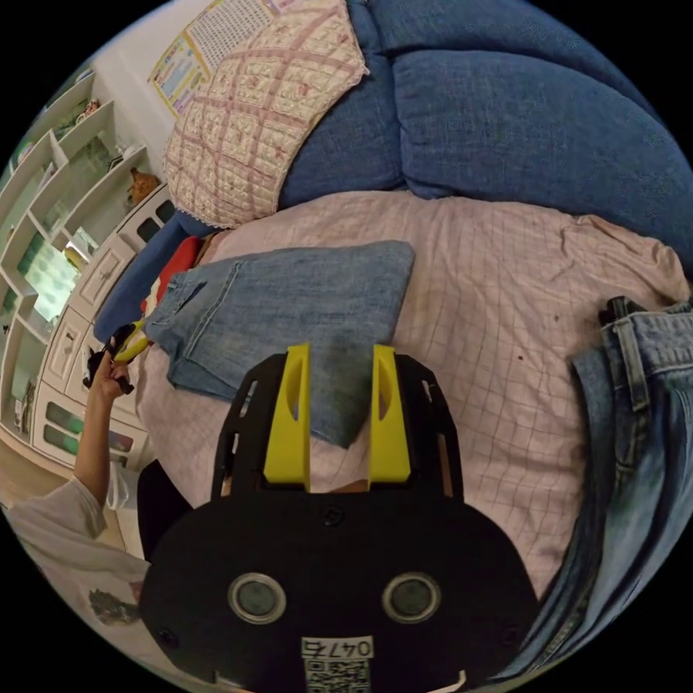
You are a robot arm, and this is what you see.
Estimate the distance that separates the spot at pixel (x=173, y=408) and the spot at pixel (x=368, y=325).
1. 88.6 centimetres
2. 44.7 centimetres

2. 44.7 centimetres

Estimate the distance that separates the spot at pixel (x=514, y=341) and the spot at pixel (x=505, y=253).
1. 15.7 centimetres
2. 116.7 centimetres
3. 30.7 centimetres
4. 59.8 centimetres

1. 15.7 centimetres

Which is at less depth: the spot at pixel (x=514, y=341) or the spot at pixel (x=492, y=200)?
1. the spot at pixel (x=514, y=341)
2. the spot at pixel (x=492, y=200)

1. the spot at pixel (x=514, y=341)

